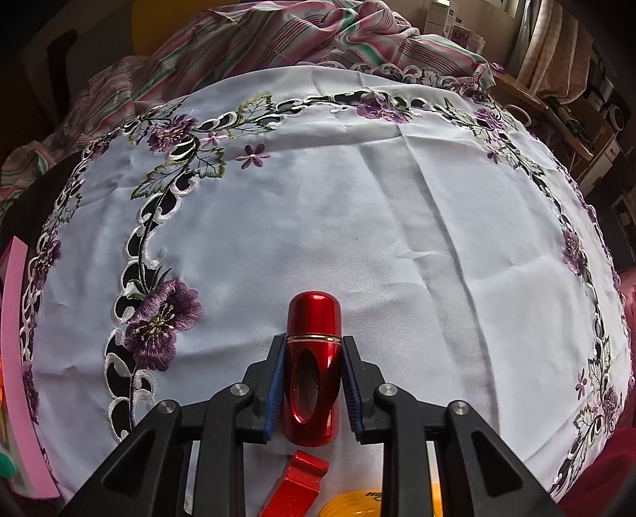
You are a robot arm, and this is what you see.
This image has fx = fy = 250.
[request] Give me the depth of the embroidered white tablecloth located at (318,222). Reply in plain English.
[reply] The distance between the lens and the embroidered white tablecloth located at (318,222) is 15.8 centimetres.
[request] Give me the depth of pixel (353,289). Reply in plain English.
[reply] The distance between the lens and pixel (353,289) is 14.0 centimetres.
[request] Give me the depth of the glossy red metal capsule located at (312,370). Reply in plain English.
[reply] The distance between the lens and the glossy red metal capsule located at (312,370) is 10.6 centimetres.
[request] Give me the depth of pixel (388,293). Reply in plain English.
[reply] The distance between the lens and pixel (388,293) is 13.9 centimetres.
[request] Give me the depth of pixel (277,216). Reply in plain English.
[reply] The distance between the lens and pixel (277,216) is 16.0 centimetres.
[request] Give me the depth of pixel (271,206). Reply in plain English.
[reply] The distance between the lens and pixel (271,206) is 16.4 centimetres.
